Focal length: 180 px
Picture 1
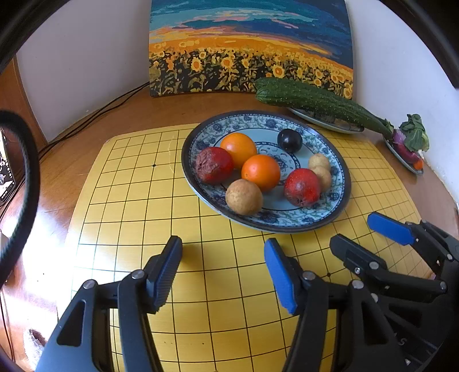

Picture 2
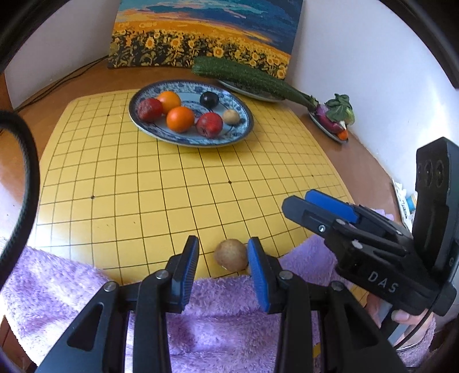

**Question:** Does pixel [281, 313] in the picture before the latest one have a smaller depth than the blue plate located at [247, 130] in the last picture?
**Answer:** Yes

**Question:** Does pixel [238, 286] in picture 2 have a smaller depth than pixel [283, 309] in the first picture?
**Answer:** No

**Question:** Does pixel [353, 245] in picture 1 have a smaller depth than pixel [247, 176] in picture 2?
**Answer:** Yes

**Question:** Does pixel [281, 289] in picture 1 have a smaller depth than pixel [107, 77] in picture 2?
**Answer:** Yes

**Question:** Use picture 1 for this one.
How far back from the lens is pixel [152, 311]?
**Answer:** 0.061 m

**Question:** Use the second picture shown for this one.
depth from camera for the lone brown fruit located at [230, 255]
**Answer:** 0.124 m

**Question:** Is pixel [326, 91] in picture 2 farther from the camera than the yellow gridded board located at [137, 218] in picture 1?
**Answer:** Yes

